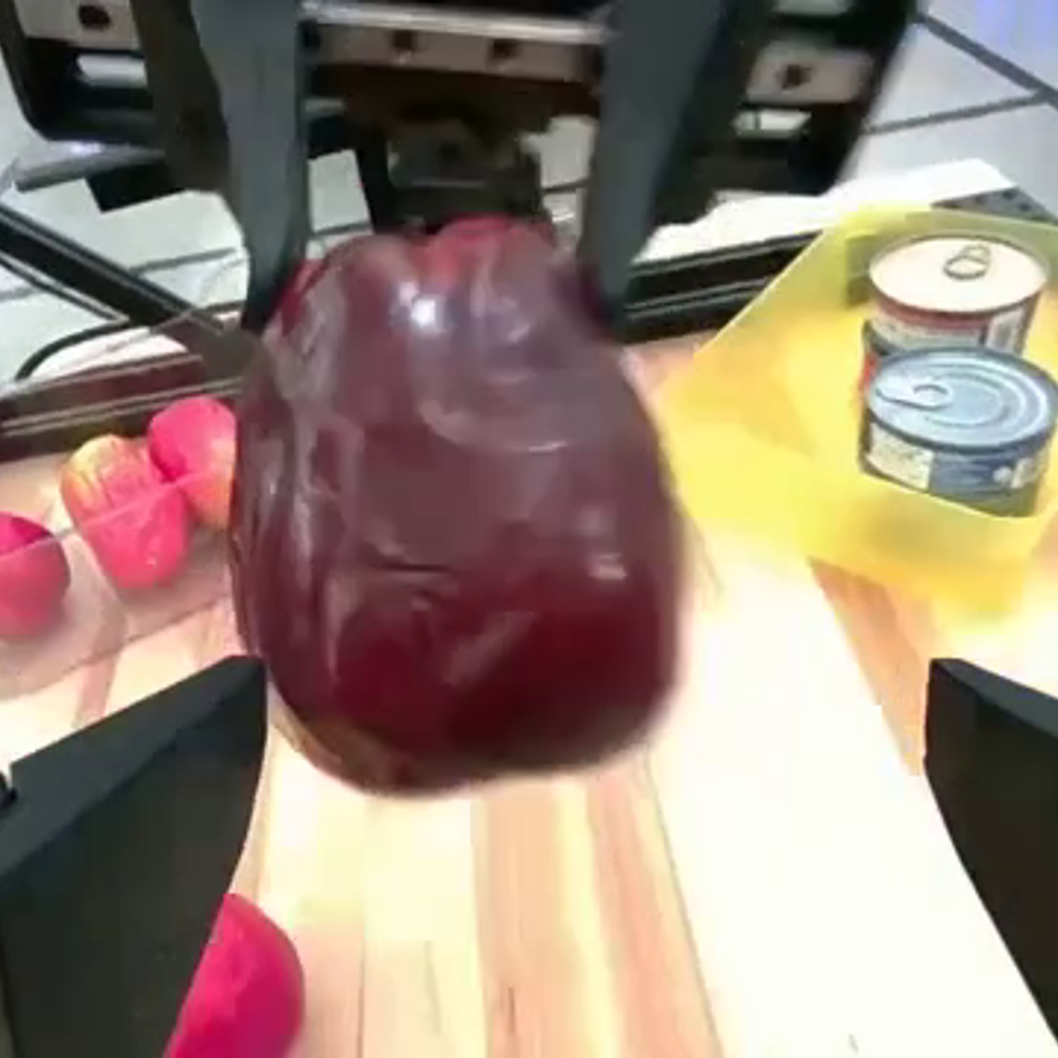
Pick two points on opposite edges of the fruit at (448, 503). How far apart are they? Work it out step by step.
True span ≈ 7.4 cm
Edges: (405, 237), (493, 776)
Apparent span = √((493 - 405)² + (776 - 237)²) = 546 px
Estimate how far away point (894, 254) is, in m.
0.535
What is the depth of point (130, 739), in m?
0.082
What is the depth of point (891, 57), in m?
0.195
